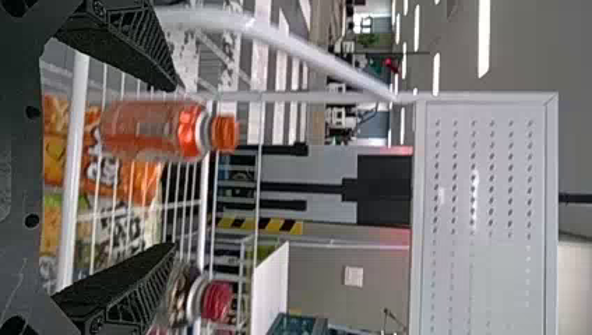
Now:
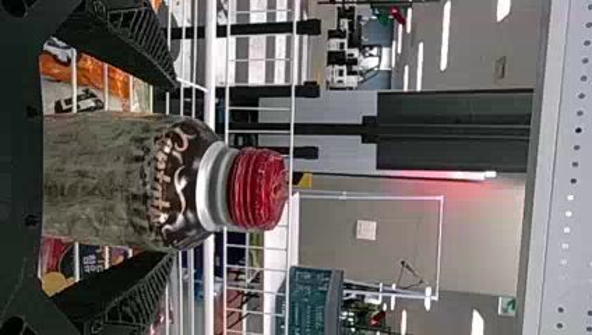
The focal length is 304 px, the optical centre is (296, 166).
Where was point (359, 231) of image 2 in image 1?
[347, 277]
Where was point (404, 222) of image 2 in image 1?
[389, 269]
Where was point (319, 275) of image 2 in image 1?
[304, 322]
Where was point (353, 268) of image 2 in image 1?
[342, 314]
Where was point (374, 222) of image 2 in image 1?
[361, 269]
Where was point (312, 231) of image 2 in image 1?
[302, 276]
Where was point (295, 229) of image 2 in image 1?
[284, 274]
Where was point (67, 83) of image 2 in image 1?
[110, 197]
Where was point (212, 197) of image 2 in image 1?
[195, 308]
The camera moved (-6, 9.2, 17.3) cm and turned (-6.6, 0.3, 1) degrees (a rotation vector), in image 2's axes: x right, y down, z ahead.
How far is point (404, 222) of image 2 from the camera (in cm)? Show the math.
In image 1: (389, 269)
Lens distortion: small
With the camera's turn undone = (389, 269) rotated by (6.6, -0.3, -1) degrees = (386, 230)
Shift in x = 386 - 404 = -18 px
Pixels from centre = 386 - 296 = 90 px
Depth = (focal length × move right - pixels from centre × move ahead) / shift = (304 × (-6) - 90 × 17.3) / (-18) = (-1824 - 1557) / (-18) = -3381 / (-18) = 187.8 cm
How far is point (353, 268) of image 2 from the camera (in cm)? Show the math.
In image 1: (342, 314)
Lens distortion: small
With the camera's turn undone = (342, 314) rotated by (6.6, -0.3, -1) degrees = (340, 272)
Shift in x = 340 - 353 = -13 px
Pixels from centre = 340 - 296 = 44 px
Depth = (focal length × move right - pixels from centre × move ahead) / shift = (304 × (-6) - 44 × 17.3) / (-13) = (-1824 - 761.2) / (-13) = -2585.2 / (-13) = 198.9 cm
